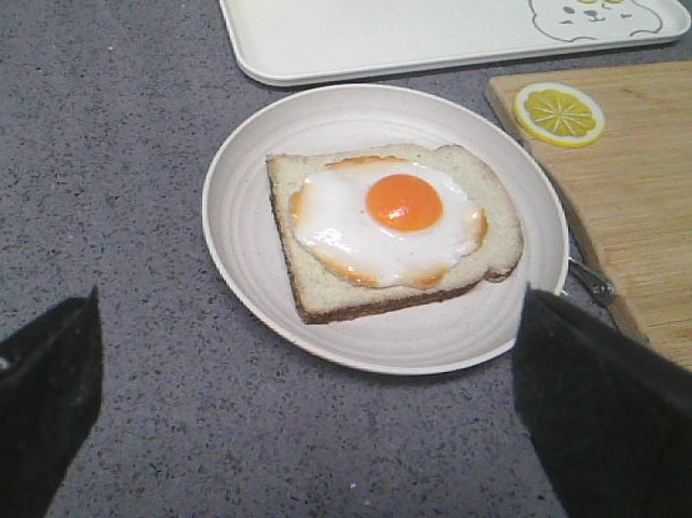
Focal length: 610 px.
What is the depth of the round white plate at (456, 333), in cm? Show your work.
Real size ≈ 19.4 cm
Opposite edges: (204, 229), (566, 229)
Size in the image = 566 − 204 = 362 px
Depth = focal length × real size ÷ size in the image = 610 × 19.4 ÷ 362 = 32.7 cm
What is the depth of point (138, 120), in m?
0.401
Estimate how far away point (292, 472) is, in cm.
26.6
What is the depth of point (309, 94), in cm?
39.1
